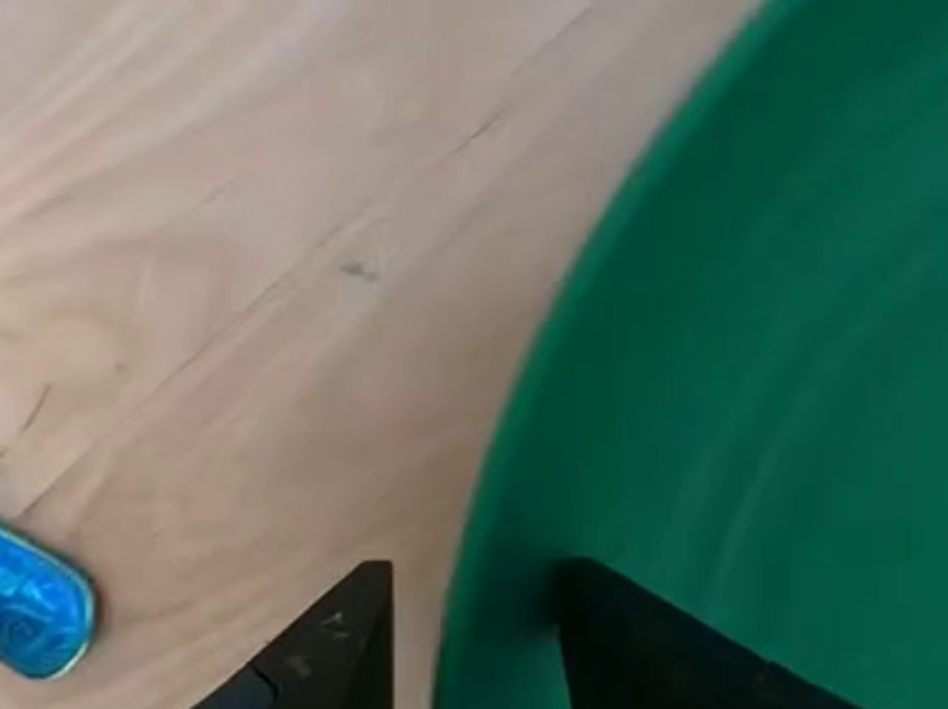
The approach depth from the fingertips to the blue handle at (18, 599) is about 1.7 cm.
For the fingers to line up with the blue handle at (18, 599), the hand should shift 7.1 cm left.
